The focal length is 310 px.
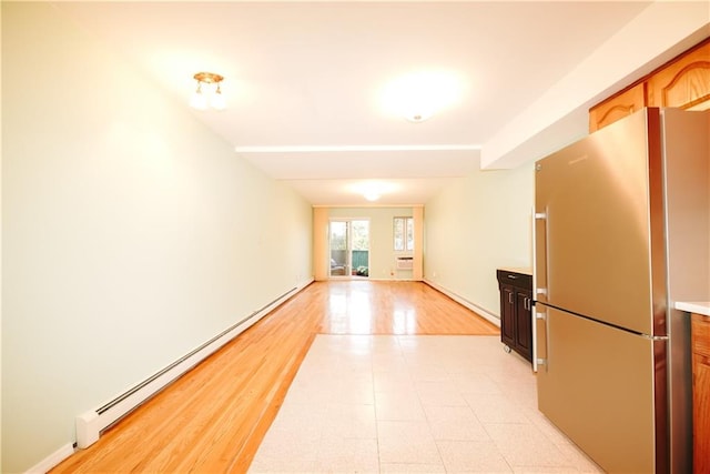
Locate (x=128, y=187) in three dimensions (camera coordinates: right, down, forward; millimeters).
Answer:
(-1479, -326, 2029)

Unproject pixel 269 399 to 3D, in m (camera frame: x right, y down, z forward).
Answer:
(-0.62, 1.17, 2.26)

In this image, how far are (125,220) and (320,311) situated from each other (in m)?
3.63

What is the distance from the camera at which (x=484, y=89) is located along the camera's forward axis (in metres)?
2.35

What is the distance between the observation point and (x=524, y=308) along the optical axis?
285cm

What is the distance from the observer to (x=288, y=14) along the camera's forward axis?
1577mm

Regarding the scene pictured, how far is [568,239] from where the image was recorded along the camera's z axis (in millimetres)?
1672

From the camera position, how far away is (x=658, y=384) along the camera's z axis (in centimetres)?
124

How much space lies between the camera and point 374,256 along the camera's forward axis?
32.1 feet

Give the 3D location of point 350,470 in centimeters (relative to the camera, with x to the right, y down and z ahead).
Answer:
(-2, 117, 156)

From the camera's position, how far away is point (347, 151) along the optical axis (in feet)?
11.9

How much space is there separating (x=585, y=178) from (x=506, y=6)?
0.93 metres

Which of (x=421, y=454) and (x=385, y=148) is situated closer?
(x=421, y=454)

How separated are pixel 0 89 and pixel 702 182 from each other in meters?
2.94

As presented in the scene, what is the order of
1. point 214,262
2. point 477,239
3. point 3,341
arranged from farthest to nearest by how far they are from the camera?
1. point 477,239
2. point 214,262
3. point 3,341

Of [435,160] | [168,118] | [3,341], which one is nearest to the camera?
[3,341]

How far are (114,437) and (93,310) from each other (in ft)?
2.46

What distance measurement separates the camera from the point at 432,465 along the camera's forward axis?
5.19 ft

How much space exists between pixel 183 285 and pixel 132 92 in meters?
1.50

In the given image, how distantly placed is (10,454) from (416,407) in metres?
2.09

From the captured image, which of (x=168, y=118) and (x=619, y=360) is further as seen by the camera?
(x=168, y=118)

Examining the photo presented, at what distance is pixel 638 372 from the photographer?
1.29m

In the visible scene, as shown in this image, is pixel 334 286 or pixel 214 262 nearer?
pixel 214 262
